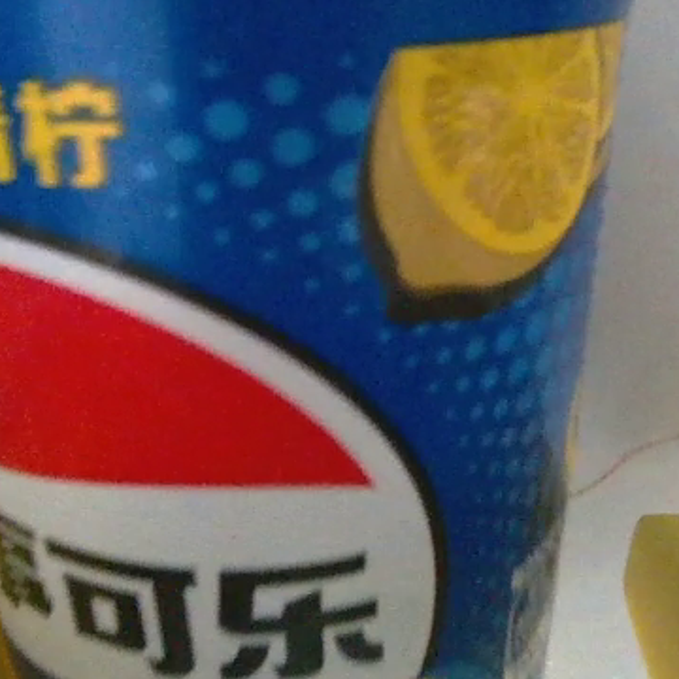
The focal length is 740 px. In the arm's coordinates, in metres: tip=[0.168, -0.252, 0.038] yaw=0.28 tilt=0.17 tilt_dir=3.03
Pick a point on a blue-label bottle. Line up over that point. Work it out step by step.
Blue-label bottle: at (240, 298)
Spot straight below the gripper: (367, 456)
Error right in the image ≈ 0.000 m
Error up in the image ≈ 0.051 m
Image right, in the arm's axes = (cos(yaw), sin(yaw)) = (cos(0.28), sin(0.28)) = (0.961, 0.276)
Image up, in the arm's axes = (-sin(yaw), cos(yaw)) = (-0.276, 0.961)
Move = error right × image right + error up × image up = 0.000 × (0.961, 0.276) + 0.051 × (-0.276, 0.961) = (-0.014, 0.049) m
New position = tip + move = (0.168, -0.252) + (-0.014, 0.049) = (0.154, -0.203) m
Length of the move = √((-0.014)² + 0.049²) = 0.051 m
Lined up before moving (within 0.02 m)? 0.051 ≥ 0.02, so no
